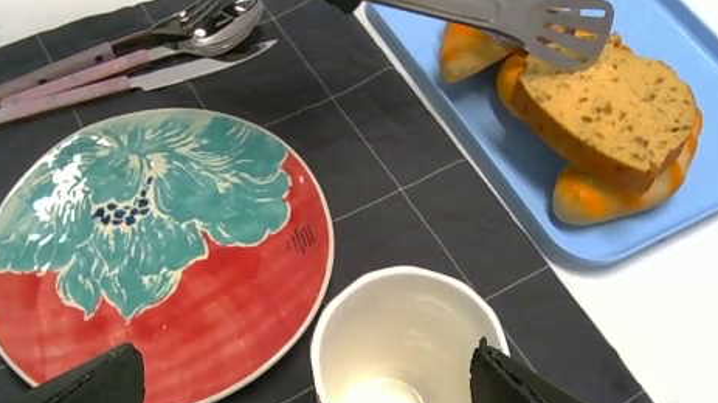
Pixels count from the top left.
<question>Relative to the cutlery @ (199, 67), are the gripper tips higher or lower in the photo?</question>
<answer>lower</answer>
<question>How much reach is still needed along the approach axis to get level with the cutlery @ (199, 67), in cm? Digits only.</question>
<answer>35.1</answer>
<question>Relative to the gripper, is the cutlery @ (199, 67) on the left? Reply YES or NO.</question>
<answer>YES</answer>
